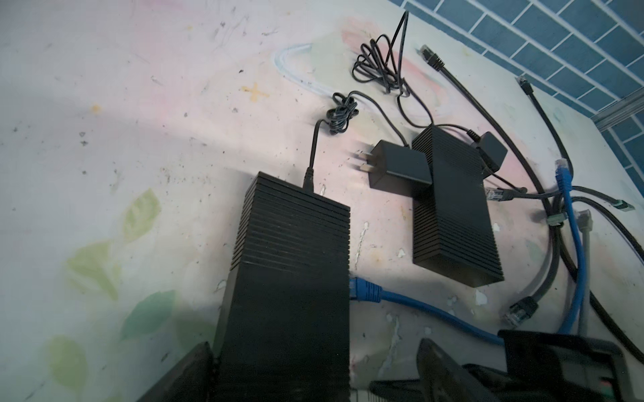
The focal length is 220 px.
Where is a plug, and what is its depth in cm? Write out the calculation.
Position in the image: (396, 166)
Endpoints: (366, 161), (431, 176)
Size in pixels = √((431 − 366)² + (176 − 161)²) = 67 px
True size ≈ 5.9 cm
Distance from the camera = focal length × true size ÷ size in pixels = 220 × 5.9 ÷ 67 = 19.4 cm
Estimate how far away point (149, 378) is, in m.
0.107
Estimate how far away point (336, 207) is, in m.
0.149
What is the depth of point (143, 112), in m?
0.158
